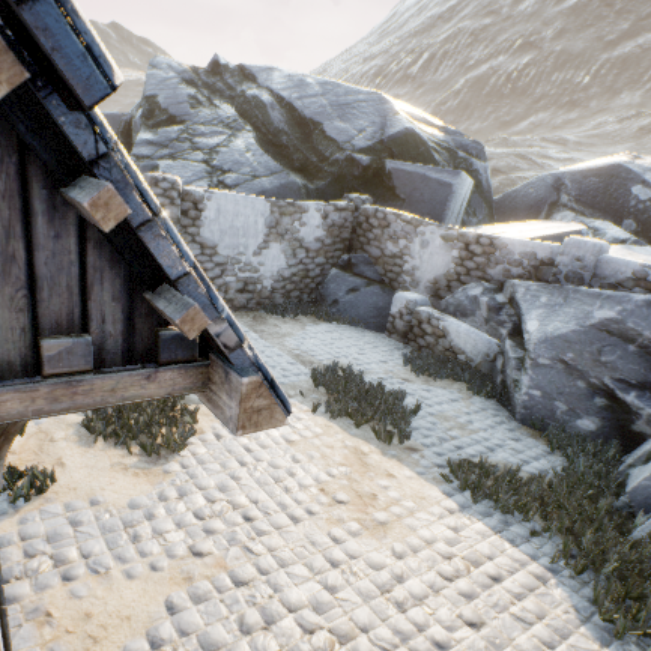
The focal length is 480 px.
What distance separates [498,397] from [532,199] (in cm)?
1319

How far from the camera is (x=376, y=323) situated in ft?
44.0

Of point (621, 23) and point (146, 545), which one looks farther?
point (621, 23)

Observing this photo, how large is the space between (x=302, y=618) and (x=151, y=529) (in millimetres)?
1910

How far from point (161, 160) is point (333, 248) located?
6.71 metres

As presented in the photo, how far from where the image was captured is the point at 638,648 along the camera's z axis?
4.76 m

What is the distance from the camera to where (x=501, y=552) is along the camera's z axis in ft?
18.8

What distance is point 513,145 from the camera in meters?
53.7

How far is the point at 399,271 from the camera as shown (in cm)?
1366

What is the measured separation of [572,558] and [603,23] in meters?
92.2

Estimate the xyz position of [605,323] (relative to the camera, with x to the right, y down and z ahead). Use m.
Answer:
(4.84, 0.03, 9.01)

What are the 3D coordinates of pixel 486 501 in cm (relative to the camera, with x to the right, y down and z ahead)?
(219, 245, 667)

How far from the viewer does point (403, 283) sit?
1358cm

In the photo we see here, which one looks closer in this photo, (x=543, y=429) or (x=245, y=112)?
(x=543, y=429)

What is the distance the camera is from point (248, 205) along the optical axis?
12218mm

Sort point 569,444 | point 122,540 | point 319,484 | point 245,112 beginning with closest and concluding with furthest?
point 122,540 → point 319,484 → point 569,444 → point 245,112

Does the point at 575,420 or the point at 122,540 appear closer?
the point at 122,540

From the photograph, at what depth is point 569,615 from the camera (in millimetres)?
4989

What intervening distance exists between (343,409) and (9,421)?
6941 millimetres

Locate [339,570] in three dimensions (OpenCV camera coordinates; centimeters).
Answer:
(13, 263, 494)

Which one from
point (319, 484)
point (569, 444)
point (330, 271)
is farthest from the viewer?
point (330, 271)

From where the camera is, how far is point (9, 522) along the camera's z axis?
4652 mm

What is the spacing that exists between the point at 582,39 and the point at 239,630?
92.4 m
